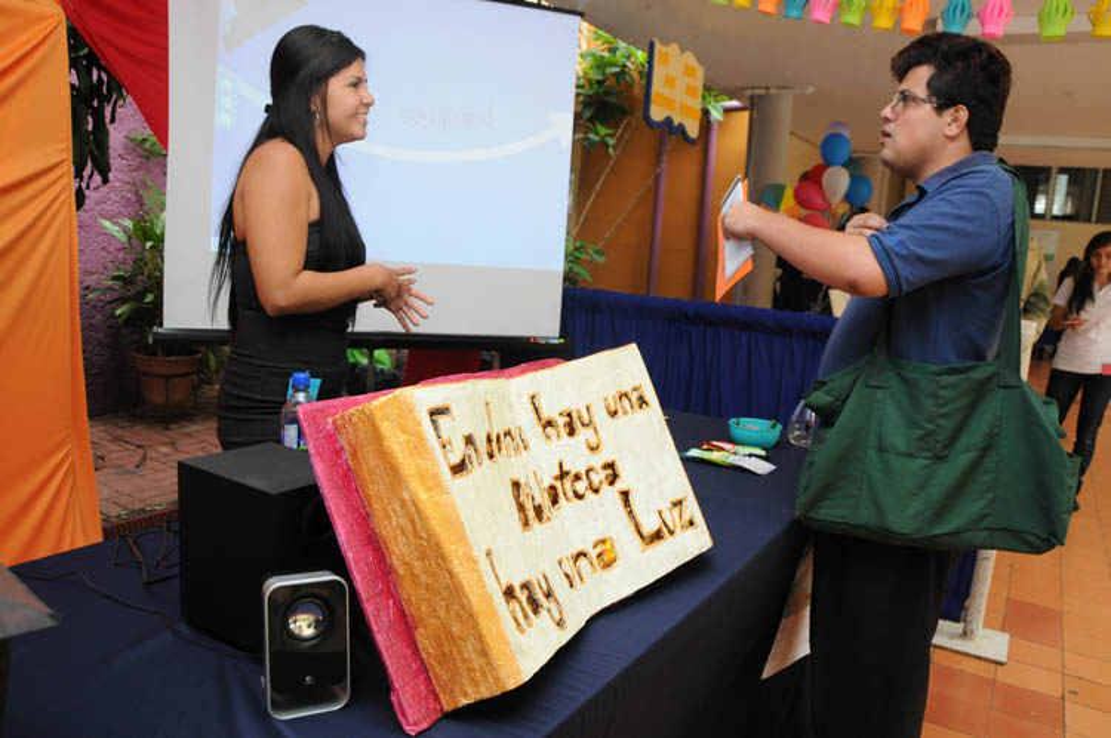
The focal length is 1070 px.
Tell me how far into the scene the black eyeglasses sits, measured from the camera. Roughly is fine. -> ~1.8 m.
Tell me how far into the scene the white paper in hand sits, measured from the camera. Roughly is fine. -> ~1.8 m.
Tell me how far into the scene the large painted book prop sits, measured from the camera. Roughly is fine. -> ~1.3 m.
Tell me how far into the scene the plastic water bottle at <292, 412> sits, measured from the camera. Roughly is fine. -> ~1.9 m.
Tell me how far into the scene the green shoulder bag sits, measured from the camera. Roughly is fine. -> ~1.7 m.
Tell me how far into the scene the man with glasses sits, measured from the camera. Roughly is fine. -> ~1.7 m.
